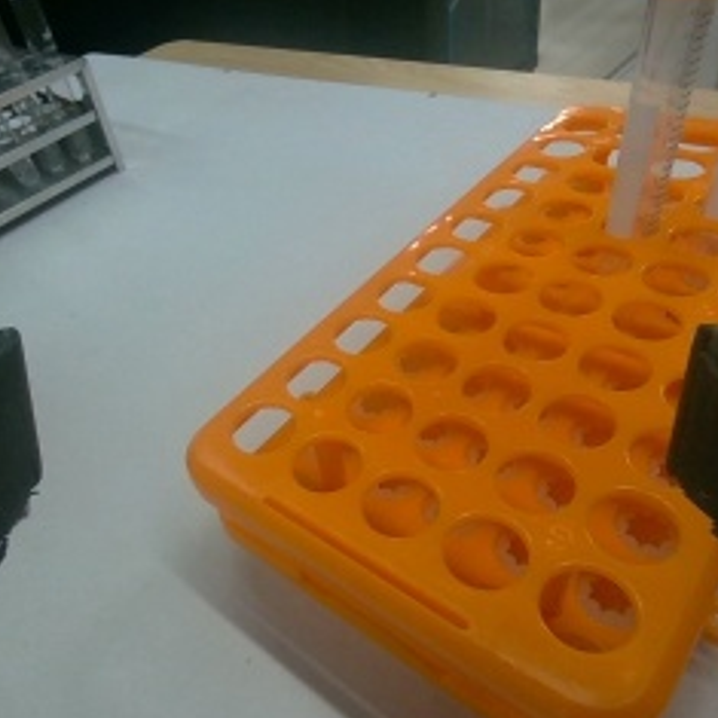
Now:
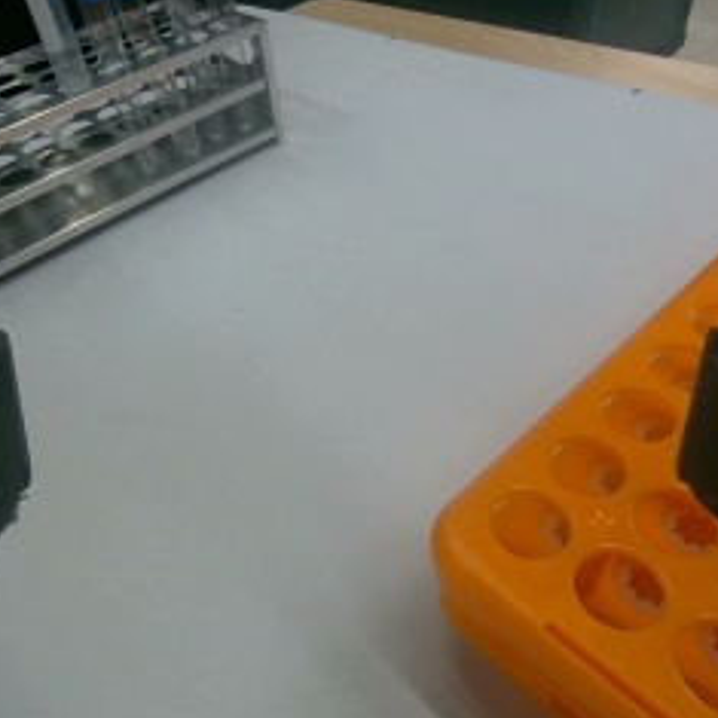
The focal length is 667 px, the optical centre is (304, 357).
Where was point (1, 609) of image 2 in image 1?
out of view
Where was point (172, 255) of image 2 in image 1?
[15, 277]
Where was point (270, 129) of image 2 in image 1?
[108, 157]
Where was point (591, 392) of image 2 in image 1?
[328, 323]
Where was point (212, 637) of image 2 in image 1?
[33, 589]
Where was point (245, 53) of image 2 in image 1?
[73, 89]
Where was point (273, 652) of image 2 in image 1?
[87, 592]
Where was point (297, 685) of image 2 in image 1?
[107, 615]
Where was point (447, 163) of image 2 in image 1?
[268, 171]
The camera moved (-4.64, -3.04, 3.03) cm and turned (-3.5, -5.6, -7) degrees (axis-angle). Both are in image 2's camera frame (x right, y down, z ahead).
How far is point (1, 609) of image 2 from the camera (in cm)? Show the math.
Same point in image 1: out of view, so can't triangulate
Depth ≈ 21.0 cm
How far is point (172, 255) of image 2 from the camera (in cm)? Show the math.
Same point in image 1: (15, 277)
Lens distortion: small
With the camera's turn undone = (15, 277) rotated by (3.5, 5.6, 7) degrees = (101, 209)
Shift in x = 101 − 172 = -71 px
Pixels from centre = 101 − 304 = -203 px
Depth = (focal length × move right − pixels from centre × move ahead) ÷ shift = (667 × (-4.64) − (-203) × 3.03) ÷ (-71) = (-3094.88 − (-615.09)) ÷ (-71) = -2479.79 ÷ (-71) = 34.9 cm
